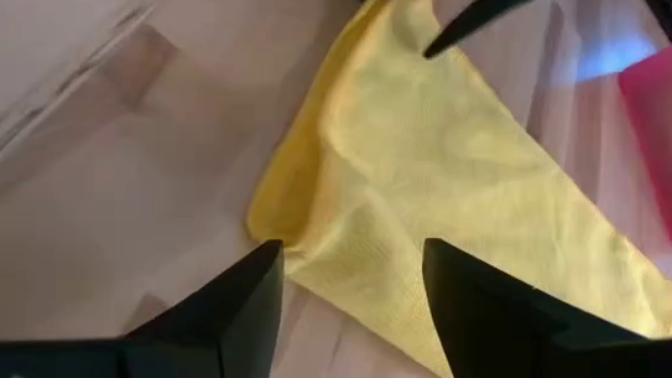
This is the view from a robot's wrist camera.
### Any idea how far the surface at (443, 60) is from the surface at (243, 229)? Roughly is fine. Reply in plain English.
0.14 m or so.

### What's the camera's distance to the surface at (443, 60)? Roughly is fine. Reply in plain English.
The surface at (443, 60) sits about 0.20 m away.

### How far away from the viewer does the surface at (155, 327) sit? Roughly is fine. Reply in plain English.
About 0.06 m.

